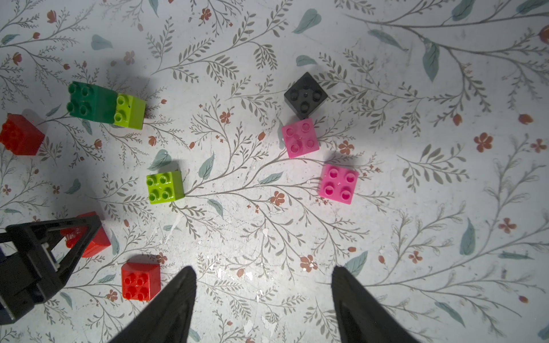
Would a gripper entering from the left border of the photo reach the red brick near (141, 280) sooner than one entering from the right border?
yes
Measured horizontally, which side edge of the photo is a longer distance from the lime brick near (164, 187): right or left?
right
To keep the black brick near (306, 95) from colliding with the red brick near (141, 280), which sideways direction in the image should it not be moved, left or right?
left
A sideways reach starts at the black brick near (306, 95) and ends at the lime brick near (164, 187). Which image direction is that, right or left?
left
